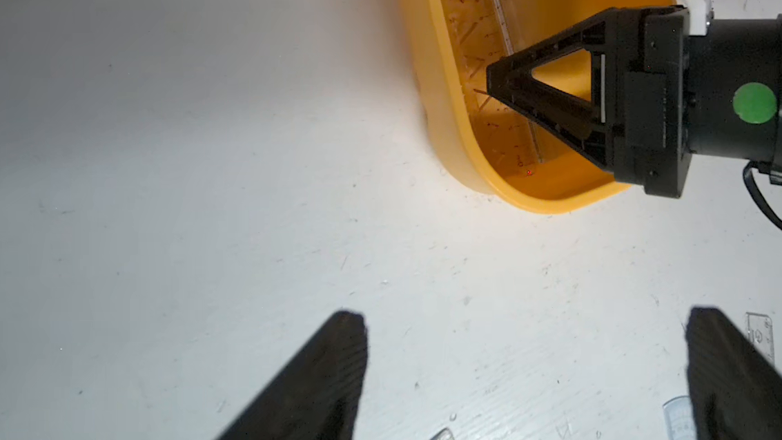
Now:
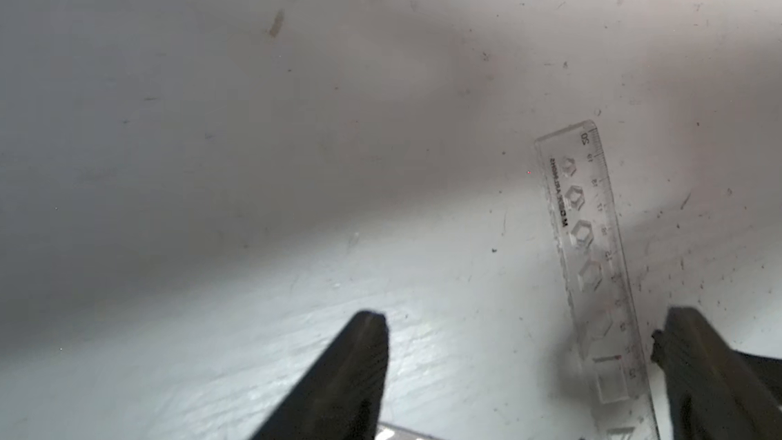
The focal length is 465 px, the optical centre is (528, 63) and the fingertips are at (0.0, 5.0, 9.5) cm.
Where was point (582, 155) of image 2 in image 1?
out of view
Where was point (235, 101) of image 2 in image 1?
out of view
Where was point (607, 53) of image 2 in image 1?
[458, 355]
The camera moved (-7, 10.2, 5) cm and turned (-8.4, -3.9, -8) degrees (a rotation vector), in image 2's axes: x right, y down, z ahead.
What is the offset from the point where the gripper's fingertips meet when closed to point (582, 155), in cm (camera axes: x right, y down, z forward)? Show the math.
Same point in image 1: out of view, so can't triangulate
Estimated depth ~ 19.5 cm
Right of the camera ~ 2.3 cm
Down from the camera ~ 3.6 cm
From the fingertips = (right, down, depth) - fingertips = (2.3, 3.6, 19.5) - (0.0, 5.0, 9.5) = (2.3, -1.4, 10.0) cm
Between the fingers? no
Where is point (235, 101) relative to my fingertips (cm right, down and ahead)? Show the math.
Same point in image 1: out of view, so can't triangulate
Estimated depth ~ 13.5 cm
Right of the camera = (x - centre x) * depth / focal length = (235 - 528) * 13.5 / 465 = -8.5 cm
Down from the camera = (y - centre y) * depth / focal length = (101 - 63) * 13.5 / 465 = 1.1 cm
From the fingertips = (right, down, depth) - fingertips = (-8.5, 1.1, 13.5) - (0.0, 5.0, 9.5) = (-8.5, -3.9, 4.0) cm
Between the fingers? no
